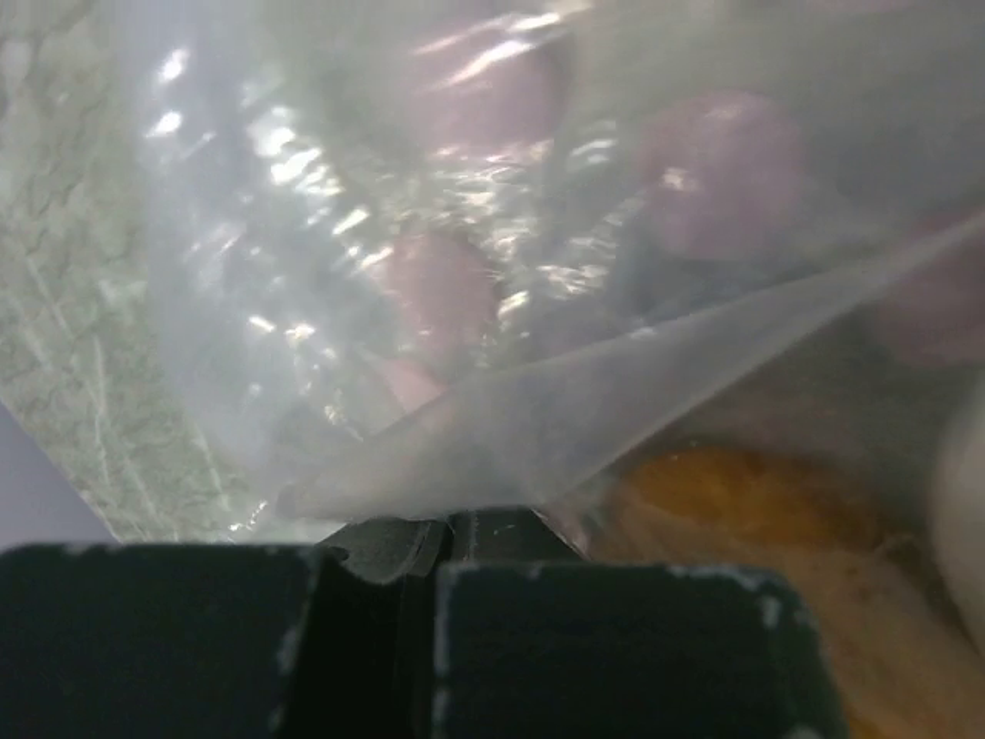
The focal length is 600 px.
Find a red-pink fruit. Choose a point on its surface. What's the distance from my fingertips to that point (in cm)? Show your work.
Where the fingertips would meet: at (466, 445), depth ~ 14.9 cm
Red-pink fruit: at (724, 154), depth ~ 9.3 cm
Ahead = object depth - fingertip depth = 9.3 - 14.9 = -5.6 cm
Right of the fingertips ~ 4.2 cm
Down from the fingertips ~ -5.2 cm
Straight-line distance = sqrt(ahead**2 + right**2 + down**2) = sqrt((-5.6)**2 + 4.2**2 + (-5.2)**2) = 8.7 cm
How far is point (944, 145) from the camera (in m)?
0.081
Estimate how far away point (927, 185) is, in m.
0.084
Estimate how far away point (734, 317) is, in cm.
10.7
